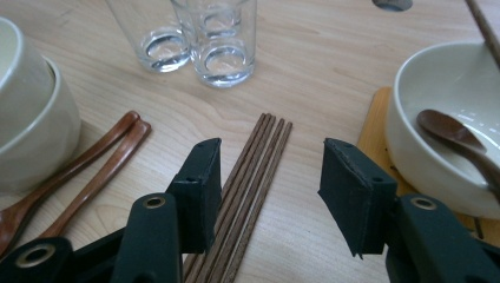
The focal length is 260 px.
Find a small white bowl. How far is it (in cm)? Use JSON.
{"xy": [37, 151], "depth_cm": 17.5}
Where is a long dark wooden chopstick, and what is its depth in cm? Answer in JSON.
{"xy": [231, 270], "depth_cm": 17.0}
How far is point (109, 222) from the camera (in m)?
0.194
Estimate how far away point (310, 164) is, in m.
0.211
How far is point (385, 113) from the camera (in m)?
0.231
